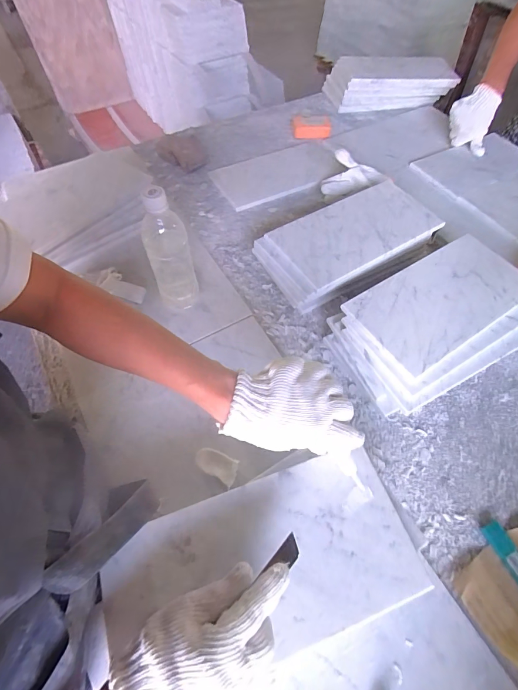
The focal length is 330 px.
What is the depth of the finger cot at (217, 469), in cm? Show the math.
Edge pixels: (197, 451), (235, 479)
True span: about 6.3 cm
Span in pixels = sqrt((235 - 197)^2 + (479 - 451)^2) = 47 px
Distance = focal length * true span / span in pixels = 330 * 6.3 / 47 = 44.2 cm
